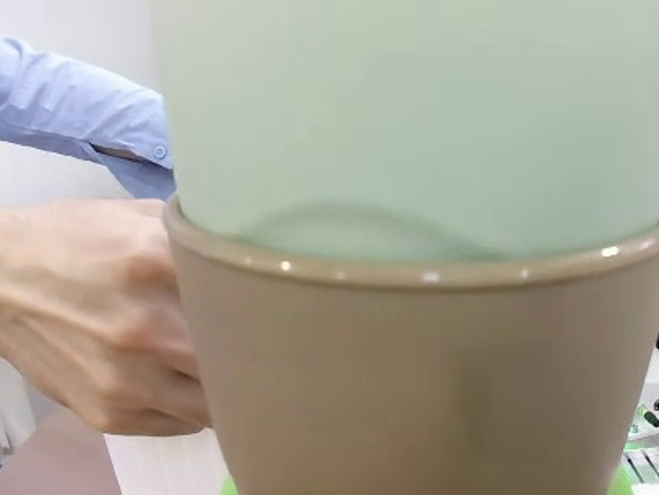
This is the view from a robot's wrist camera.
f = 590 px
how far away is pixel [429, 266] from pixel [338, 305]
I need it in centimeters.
About 1.1 cm.
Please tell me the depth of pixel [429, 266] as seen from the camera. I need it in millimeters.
About 61 mm.
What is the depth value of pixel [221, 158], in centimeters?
About 6.9 cm.
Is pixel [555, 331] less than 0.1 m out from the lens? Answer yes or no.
Yes.
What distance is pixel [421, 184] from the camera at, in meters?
About 0.061 m.
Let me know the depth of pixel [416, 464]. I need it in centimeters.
About 7.0 cm.
